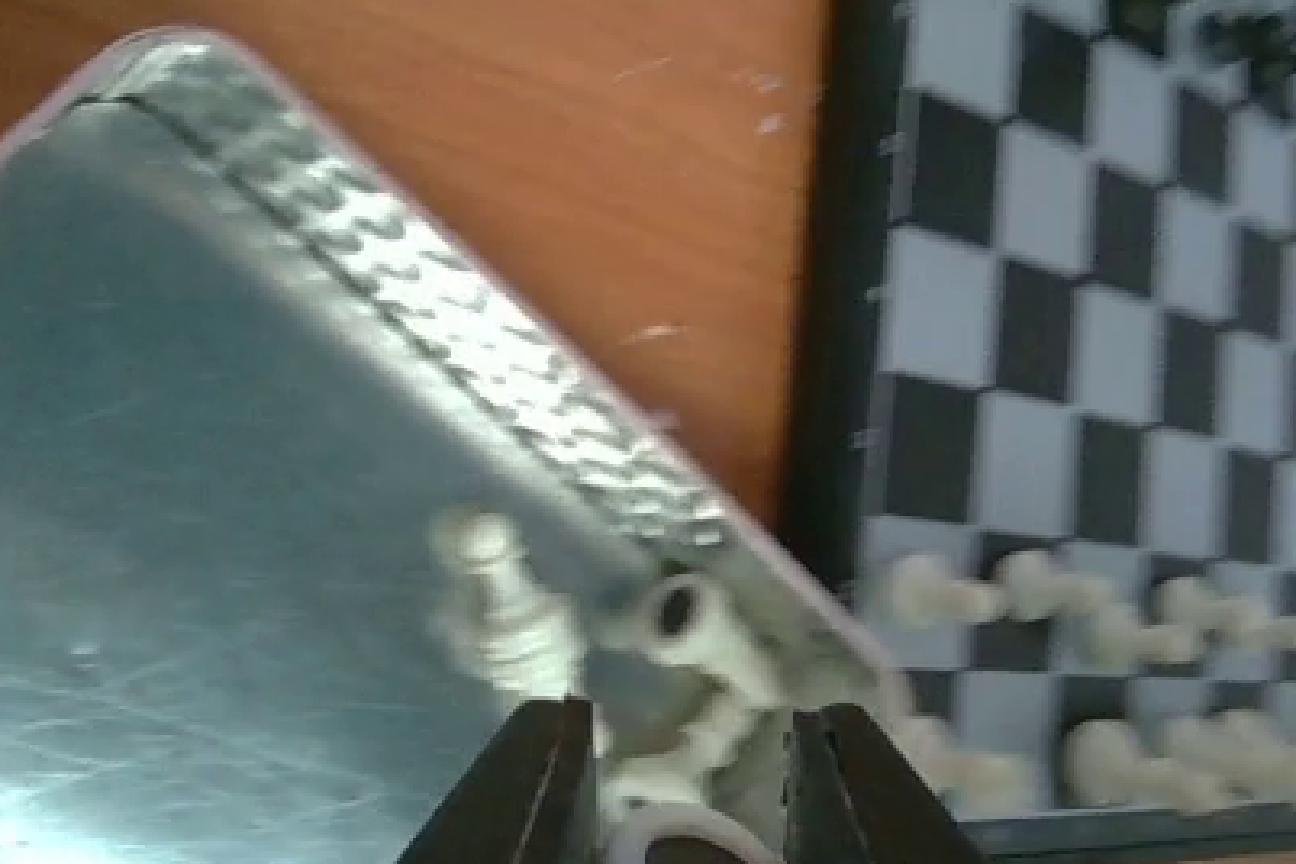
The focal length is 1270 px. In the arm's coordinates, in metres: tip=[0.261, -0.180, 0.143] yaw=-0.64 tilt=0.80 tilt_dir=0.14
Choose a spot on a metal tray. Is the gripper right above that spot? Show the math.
Metal tray: pixel (59, 704)
Spot straight below the gripper: (694, 784)
Gap right in the picture: about -0.022 m
Gap up in the picture: about -0.014 m (as if seen from straight overhead; perspective puts the point's pixel above the landing spot)
Picture right, in the arm's axes = (cos(yaw), sin(yaw)) = (cos(-0.64), sin(-0.64)) = (0.802, -0.597)
Picture up, in the arm's axes = (-sin(yaw), cos(yaw)) = (0.597, 0.802)
Move = gap right * picture right + gap up * picture up = -0.022 * (0.802, -0.597) + (-0.014) * (0.597, 0.802) = (-0.026, 0.002) m
Target = tip + move = (0.261, -0.180) + (-0.026, 0.002) = (0.235, -0.178) m
Length of the move = sqrt((-0.026)^2 + 0.002^2) = 0.026 m
Lined up (within 0.02 m)? 0.026 >= 0.02, so no
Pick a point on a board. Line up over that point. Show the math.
Board: pixel (1126, 311)
Spot straight below the gripper: (694, 784)
Gap right in the picture: about 0.221 m
Gap up in the picture: about 0.058 m
Picture right, in the arm's axes = (cos(yaw), sin(yaw)) = (cos(-0.64), sin(-0.64)) = (0.802, -0.597)
Picture up, in the arm's axes = (-sin(yaw), cos(yaw)) = (0.597, 0.802)
Move = gap right * picture right + gap up * picture up = 0.221 * (0.802, -0.597) + 0.058 * (0.597, 0.802) = (0.212, -0.085) m
Target = tip + move = (0.261, -0.180) + (0.212, -0.085) = (0.473, -0.265) m
Length of the move = sqrt(0.212^2 + (-0.085)^2) = 0.228 m
Lined up already (within 0.02 m)? 0.228 >= 0.02, so no
